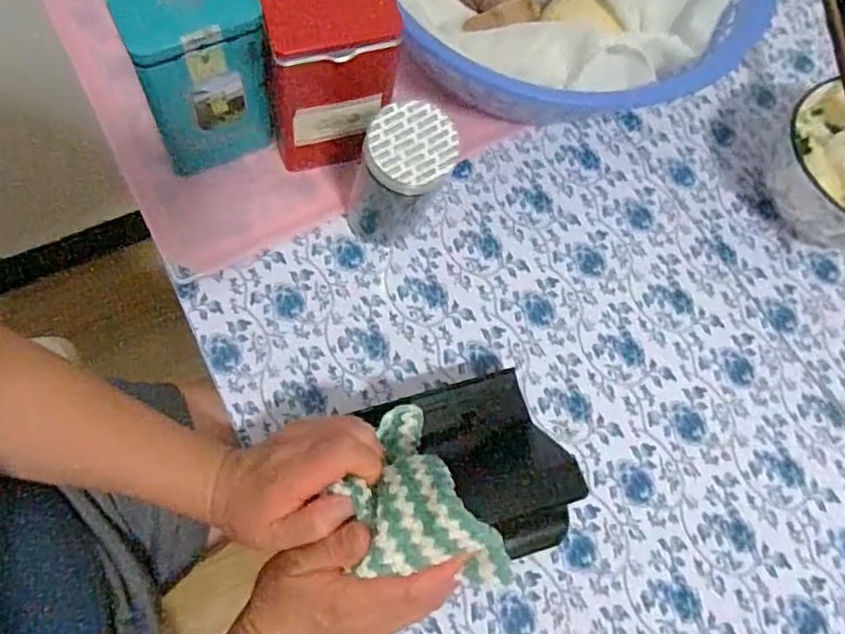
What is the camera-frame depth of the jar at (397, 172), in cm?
41.6
